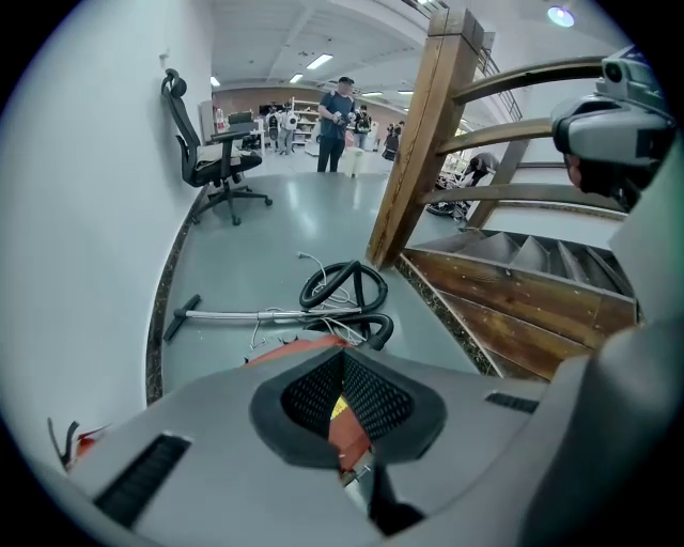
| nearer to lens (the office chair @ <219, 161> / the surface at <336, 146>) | The office chair @ <219, 161>. |
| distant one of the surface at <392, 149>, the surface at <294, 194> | The surface at <392, 149>. |
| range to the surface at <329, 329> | 0.66 metres. |
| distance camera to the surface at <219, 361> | 0.50 metres. |
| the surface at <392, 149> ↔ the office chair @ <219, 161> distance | 4.39 metres. |
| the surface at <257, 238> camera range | 1.02 metres. |
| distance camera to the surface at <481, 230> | 1.40 metres. |
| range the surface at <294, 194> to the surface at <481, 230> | 2.05 metres. |
